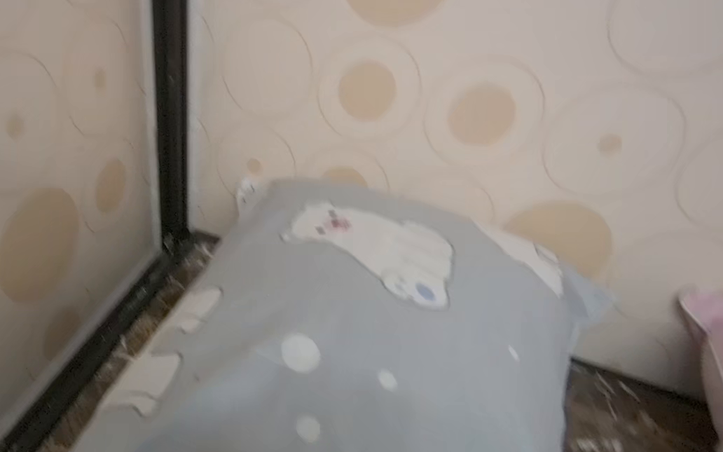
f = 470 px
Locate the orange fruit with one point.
I can't find the orange fruit in this picture.
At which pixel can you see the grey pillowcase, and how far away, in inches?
(333, 411), 9.4 in
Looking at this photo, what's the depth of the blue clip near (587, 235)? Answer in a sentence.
I don't see the blue clip anywhere in the frame.
